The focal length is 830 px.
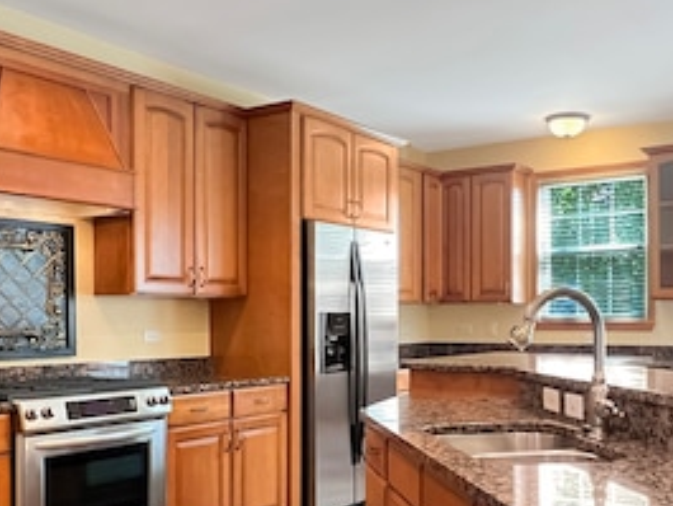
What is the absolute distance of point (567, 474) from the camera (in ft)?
5.68

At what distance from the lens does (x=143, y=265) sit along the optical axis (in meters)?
4.30

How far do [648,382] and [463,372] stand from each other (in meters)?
1.12

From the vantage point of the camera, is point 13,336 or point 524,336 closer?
point 524,336

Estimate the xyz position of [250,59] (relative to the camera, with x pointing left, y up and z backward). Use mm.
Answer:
(460, 1041, -4896)

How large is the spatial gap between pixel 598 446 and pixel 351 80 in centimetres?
352

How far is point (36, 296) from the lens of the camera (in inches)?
165

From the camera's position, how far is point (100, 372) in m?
4.44

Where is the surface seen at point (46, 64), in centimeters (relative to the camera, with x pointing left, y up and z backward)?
(128, 81, -402)

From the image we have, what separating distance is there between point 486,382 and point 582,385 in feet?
2.87

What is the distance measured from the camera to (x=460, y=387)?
11.2ft

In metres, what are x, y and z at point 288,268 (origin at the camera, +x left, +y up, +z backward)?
(0.25, -0.10, -4.66)

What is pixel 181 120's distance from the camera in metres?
4.59

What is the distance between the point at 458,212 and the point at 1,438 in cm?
425

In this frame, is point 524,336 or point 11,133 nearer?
point 524,336

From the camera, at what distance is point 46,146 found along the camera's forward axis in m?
3.86

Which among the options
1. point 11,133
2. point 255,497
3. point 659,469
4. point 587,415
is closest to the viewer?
point 659,469

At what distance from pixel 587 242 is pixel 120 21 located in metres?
3.70

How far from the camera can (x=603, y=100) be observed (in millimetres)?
5533

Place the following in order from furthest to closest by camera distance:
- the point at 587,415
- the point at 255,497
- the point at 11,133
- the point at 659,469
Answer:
the point at 255,497 → the point at 11,133 → the point at 587,415 → the point at 659,469

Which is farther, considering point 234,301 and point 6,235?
point 234,301

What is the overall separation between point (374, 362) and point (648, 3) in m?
2.46

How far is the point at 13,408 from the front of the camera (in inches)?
131
